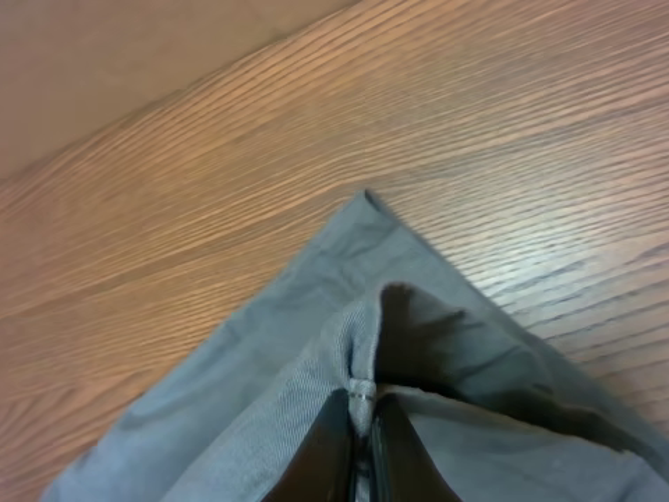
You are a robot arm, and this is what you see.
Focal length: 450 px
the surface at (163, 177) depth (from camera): 0.437 meters.
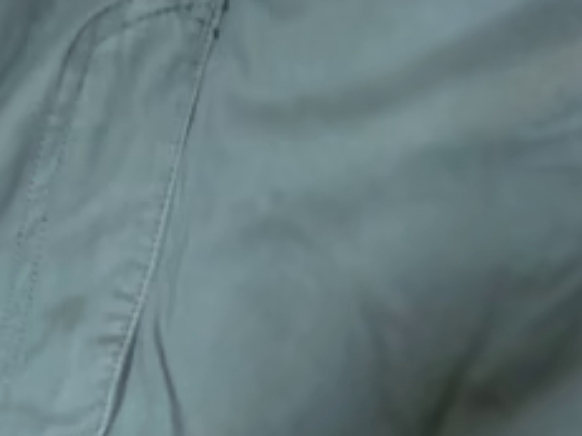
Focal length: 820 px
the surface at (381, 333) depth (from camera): 0.264 meters.
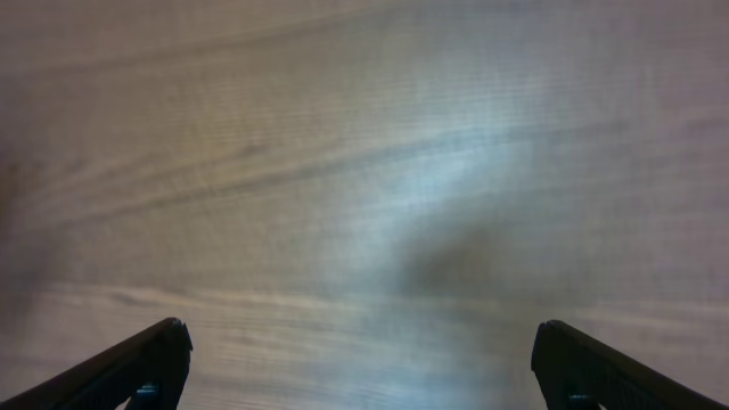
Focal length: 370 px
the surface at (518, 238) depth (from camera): 0.255 meters.
